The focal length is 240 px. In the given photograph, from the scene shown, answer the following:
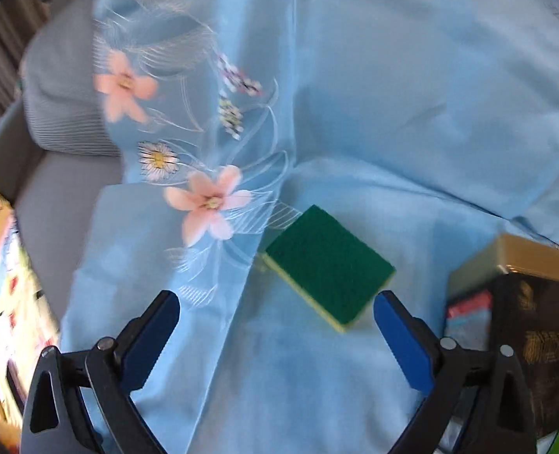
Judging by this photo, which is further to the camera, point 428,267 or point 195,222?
point 195,222

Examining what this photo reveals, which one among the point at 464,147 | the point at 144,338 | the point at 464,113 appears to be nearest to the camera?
the point at 144,338

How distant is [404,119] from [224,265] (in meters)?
0.205

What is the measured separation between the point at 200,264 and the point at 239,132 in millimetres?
145

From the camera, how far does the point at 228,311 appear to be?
0.627ft

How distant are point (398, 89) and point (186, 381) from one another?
0.962ft

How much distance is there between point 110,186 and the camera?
237mm

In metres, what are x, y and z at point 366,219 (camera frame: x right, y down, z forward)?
(0.081, -0.007, 0.213)

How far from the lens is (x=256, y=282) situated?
0.653 feet

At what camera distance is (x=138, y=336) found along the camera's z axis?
68 mm

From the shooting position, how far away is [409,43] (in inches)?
4.45

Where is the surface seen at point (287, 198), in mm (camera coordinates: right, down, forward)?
(8, -29, 238)

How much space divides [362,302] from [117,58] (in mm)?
337

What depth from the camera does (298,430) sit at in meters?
0.137

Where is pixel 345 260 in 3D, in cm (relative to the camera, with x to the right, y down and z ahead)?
(5.0, 2.5, 17.5)

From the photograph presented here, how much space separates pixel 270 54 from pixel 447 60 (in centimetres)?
14.1

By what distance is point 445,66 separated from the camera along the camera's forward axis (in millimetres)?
112

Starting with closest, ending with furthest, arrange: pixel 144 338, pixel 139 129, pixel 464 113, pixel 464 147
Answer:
pixel 144 338 < pixel 464 113 < pixel 464 147 < pixel 139 129

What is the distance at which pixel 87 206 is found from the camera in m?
0.269

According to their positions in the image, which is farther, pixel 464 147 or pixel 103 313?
pixel 103 313

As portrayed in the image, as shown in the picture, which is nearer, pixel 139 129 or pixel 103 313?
pixel 103 313

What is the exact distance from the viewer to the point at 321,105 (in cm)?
18.6

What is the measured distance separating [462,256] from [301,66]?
22.1 cm
